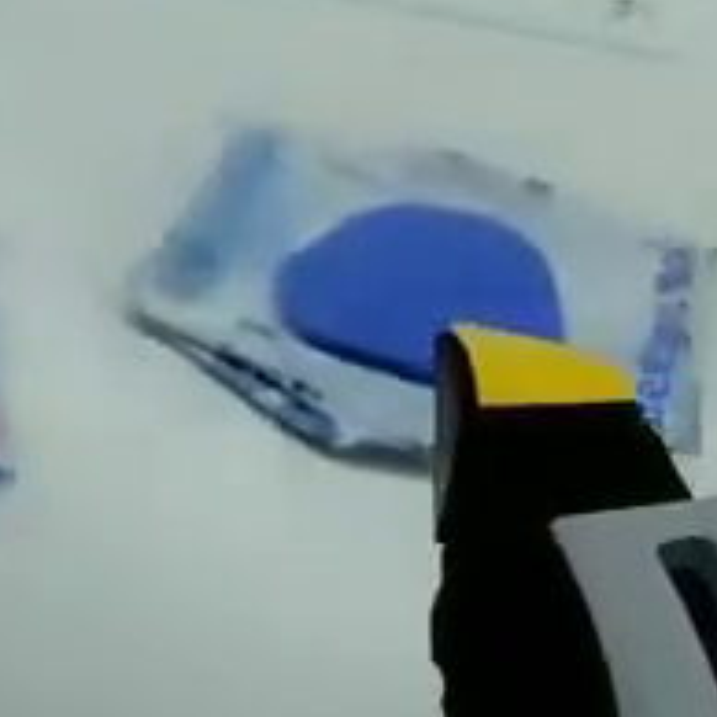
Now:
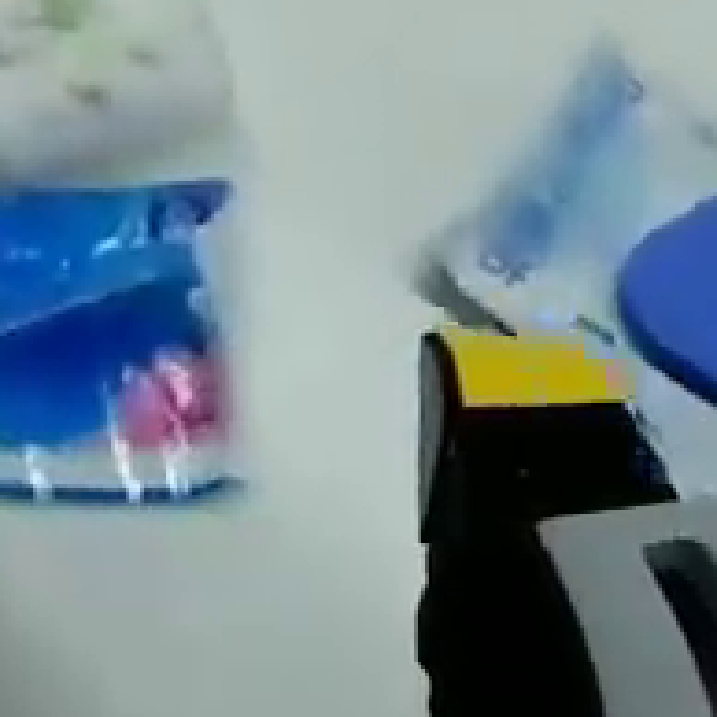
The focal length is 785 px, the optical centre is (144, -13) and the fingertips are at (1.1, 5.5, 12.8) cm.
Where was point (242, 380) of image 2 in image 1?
[3, 401]
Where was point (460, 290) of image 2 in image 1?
[148, 315]
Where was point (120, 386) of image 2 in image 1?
out of view
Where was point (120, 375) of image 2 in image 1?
out of view
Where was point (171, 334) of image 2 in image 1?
out of view
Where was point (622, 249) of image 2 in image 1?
[275, 266]
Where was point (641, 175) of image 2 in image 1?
[285, 209]
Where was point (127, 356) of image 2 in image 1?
out of view
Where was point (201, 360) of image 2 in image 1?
out of view
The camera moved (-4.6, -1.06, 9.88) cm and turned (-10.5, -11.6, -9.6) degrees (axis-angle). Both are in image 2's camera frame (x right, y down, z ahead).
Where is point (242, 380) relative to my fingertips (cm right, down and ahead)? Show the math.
Match in image 1: (3, 401)
Lens distortion: too large to triangulate
Depth ≈ 20.2 cm
Right of the camera ≈ 2.8 cm
Down from the camera ≈ 11.2 cm
Offset = (right, down, depth) - fingertips = (2.8, 11.2, 20.2) - (1.1, 5.5, 12.8) = (1.7, 5.7, 7.4) cm
Between the fingers? no
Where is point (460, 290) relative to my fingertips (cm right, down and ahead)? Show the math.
Match in image 1: (148, 315)
Lens distortion: too large to triangulate
Depth ≈ 20.8 cm
Right of the camera ≈ 9.4 cm
Down from the camera ≈ 9.0 cm
Offset = (right, down, depth) - fingertips = (9.4, 9.0, 20.8) - (1.1, 5.5, 12.8) = (8.3, 3.5, 8.0) cm
Between the fingers? no
